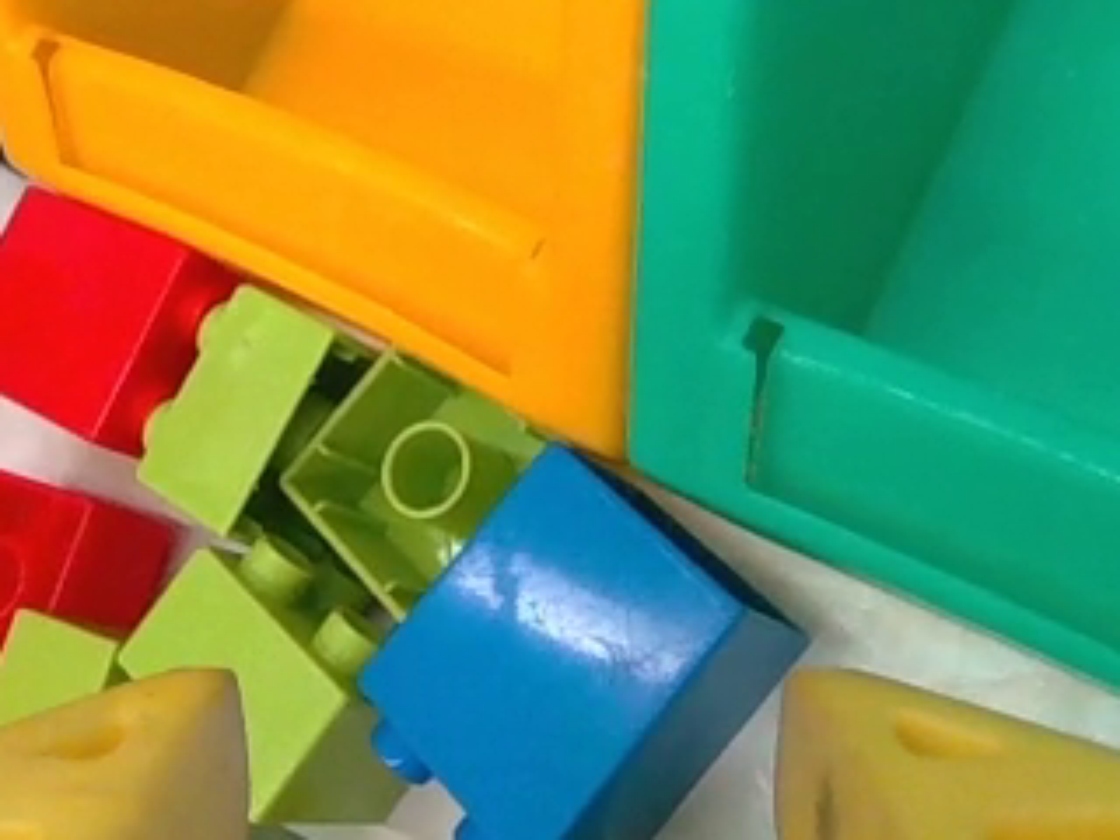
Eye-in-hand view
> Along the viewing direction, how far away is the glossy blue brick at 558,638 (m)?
0.159
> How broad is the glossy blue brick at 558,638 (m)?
0.041
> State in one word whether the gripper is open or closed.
Open
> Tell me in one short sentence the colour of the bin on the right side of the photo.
The bin on the right is green.
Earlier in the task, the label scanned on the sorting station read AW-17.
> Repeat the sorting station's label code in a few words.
The code was AW-17.
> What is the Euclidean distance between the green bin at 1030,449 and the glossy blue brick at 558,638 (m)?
0.058
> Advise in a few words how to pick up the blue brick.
Grip it firmly by opposite sides.
